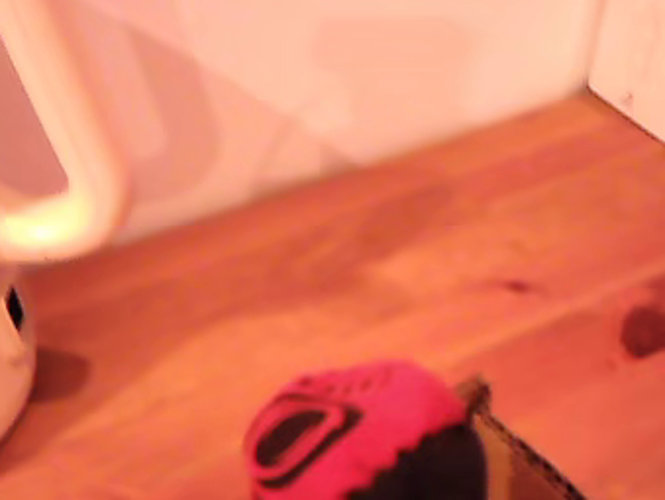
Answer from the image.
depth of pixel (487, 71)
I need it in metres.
0.615
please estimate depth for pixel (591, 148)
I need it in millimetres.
620
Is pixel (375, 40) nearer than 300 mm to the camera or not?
No
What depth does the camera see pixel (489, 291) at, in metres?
0.511
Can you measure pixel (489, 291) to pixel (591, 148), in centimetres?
16.8
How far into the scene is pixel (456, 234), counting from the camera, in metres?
0.551
